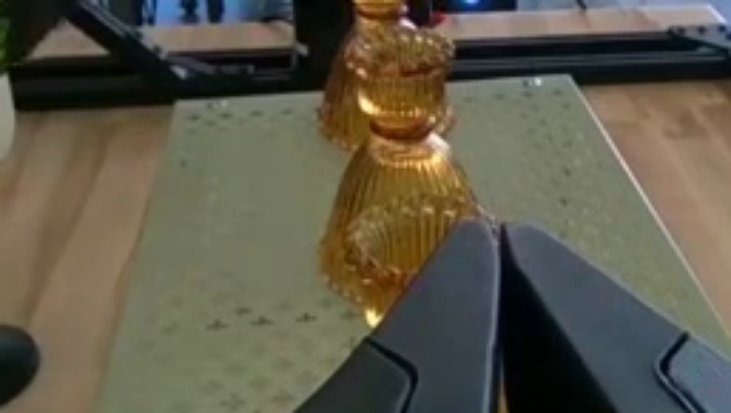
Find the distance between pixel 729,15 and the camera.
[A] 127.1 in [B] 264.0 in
[A]
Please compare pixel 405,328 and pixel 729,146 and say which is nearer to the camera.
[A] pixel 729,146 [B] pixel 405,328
[B]
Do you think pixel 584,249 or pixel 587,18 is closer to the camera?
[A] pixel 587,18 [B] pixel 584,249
[B]
